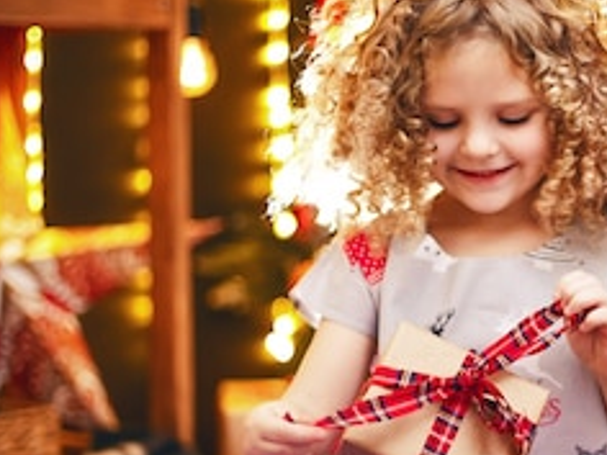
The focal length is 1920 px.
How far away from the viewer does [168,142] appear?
3.49 meters

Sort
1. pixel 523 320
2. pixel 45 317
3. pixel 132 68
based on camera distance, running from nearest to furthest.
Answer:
1. pixel 523 320
2. pixel 45 317
3. pixel 132 68

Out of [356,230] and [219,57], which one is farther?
[219,57]

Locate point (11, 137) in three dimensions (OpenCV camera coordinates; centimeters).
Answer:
(-53, -16, 355)

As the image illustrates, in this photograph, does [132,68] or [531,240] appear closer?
[531,240]

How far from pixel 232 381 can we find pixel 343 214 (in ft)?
6.73

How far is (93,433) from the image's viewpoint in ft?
11.3

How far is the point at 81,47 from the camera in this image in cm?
397

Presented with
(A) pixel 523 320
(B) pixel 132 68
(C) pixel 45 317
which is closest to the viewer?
(A) pixel 523 320

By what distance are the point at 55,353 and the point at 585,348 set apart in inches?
70.7

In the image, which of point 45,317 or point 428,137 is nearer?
point 428,137

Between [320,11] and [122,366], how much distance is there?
192cm

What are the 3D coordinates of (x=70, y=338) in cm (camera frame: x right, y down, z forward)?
(-41, 20, 348)

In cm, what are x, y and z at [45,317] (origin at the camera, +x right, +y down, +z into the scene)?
(-45, 16, 341)

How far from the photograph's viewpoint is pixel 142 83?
408 centimetres

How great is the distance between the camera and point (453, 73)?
1872mm

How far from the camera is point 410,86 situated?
191 cm

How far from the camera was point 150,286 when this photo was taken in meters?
3.70

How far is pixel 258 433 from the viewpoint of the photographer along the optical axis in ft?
6.03

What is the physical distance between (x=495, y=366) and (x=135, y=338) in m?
2.35

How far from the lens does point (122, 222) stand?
4073 millimetres

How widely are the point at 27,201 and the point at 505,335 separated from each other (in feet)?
5.86

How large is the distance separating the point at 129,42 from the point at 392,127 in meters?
2.19
